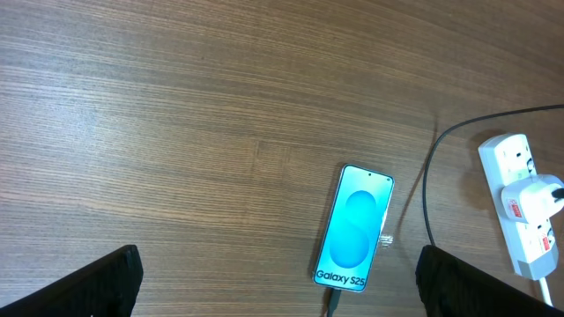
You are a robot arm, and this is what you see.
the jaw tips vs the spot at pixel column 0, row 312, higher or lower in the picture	Higher.
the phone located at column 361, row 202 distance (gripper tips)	264 mm.
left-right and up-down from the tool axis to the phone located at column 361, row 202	95 mm right / 124 mm down.
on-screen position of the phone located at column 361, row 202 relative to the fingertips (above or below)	Above.
